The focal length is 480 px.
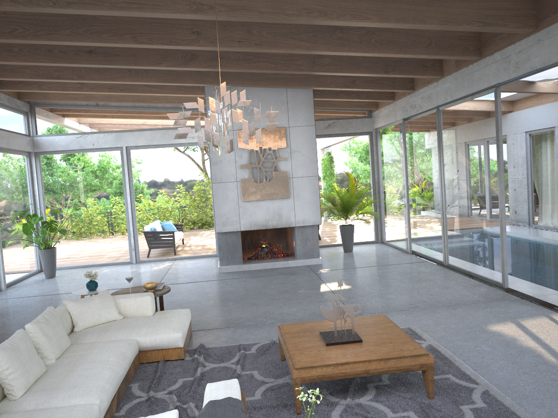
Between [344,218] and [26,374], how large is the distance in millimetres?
7999

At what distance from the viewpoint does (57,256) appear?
11.0 m

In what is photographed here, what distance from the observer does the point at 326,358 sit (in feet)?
11.7

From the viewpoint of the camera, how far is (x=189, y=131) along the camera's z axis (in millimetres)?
3618

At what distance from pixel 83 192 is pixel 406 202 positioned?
280 inches

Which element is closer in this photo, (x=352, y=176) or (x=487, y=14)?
(x=487, y=14)

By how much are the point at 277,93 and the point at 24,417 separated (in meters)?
7.21

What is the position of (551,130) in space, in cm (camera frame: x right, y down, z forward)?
(660, -190, 1172)

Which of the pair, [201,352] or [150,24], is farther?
[150,24]

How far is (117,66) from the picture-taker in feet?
23.5

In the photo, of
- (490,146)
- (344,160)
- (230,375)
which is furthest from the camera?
(344,160)

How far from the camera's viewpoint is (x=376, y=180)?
11574 millimetres

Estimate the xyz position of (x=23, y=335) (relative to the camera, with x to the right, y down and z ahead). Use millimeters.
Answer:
(-1953, 967, 3689)

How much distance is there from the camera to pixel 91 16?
592 centimetres

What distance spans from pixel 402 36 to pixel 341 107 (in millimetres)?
4545

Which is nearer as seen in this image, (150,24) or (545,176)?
(150,24)

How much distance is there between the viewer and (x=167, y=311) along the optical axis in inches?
215

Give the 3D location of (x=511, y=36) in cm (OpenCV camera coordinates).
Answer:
(278, -206, 576)

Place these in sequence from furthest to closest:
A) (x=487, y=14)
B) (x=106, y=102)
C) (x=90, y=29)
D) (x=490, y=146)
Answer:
1. (x=106, y=102)
2. (x=490, y=146)
3. (x=90, y=29)
4. (x=487, y=14)

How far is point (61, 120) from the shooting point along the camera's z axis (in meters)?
10.8

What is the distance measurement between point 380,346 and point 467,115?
4.79 meters

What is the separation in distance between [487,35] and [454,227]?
3.11m

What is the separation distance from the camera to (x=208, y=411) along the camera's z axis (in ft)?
8.21
